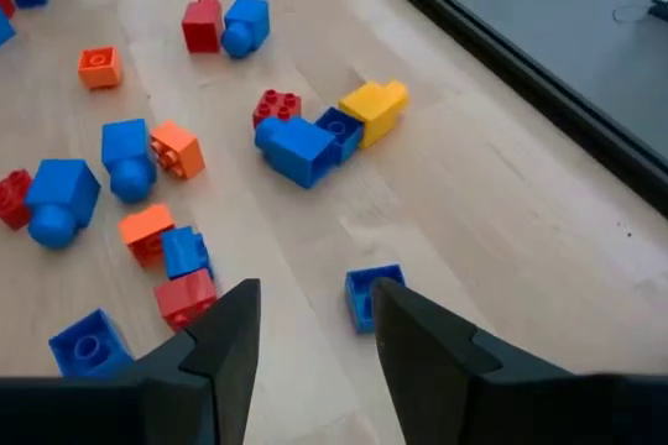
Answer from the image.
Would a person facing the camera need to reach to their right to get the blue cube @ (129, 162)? yes
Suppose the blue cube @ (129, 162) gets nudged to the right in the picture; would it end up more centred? yes
